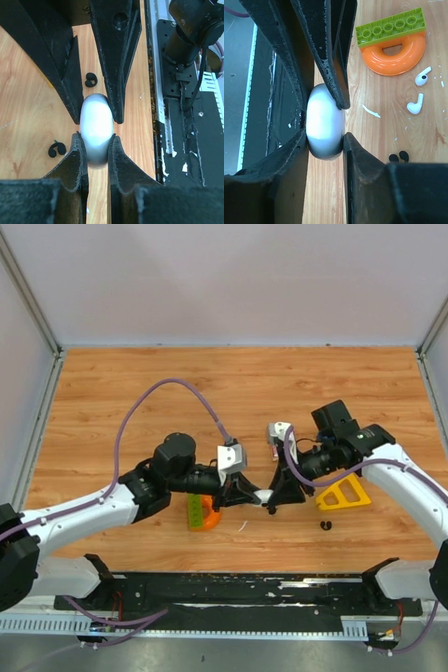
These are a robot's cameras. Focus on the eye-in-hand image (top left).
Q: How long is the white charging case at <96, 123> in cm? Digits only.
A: 5.1
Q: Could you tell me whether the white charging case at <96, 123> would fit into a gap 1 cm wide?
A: no
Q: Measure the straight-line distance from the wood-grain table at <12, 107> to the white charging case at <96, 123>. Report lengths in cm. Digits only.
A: 24.5
